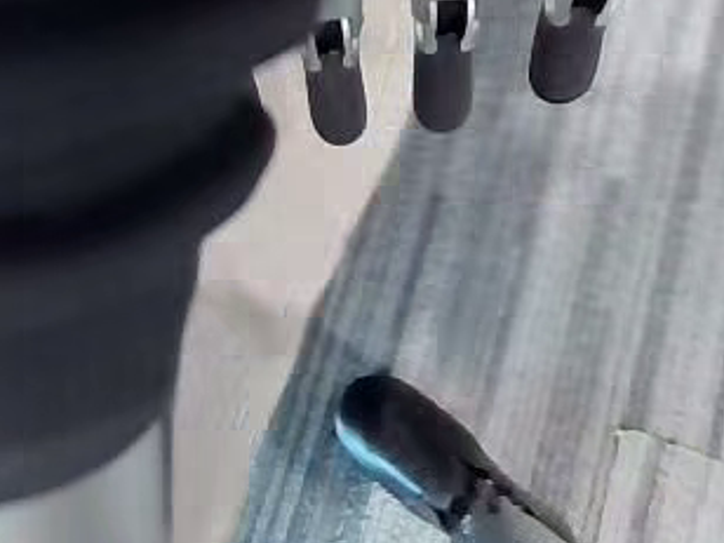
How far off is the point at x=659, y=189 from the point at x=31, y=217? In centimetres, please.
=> 56.1
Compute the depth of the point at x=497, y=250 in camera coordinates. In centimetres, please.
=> 56.3
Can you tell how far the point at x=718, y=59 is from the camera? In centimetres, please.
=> 57.4
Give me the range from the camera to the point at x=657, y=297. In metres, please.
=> 0.552
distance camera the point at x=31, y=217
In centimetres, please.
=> 6.0
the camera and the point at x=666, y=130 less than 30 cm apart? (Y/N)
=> N
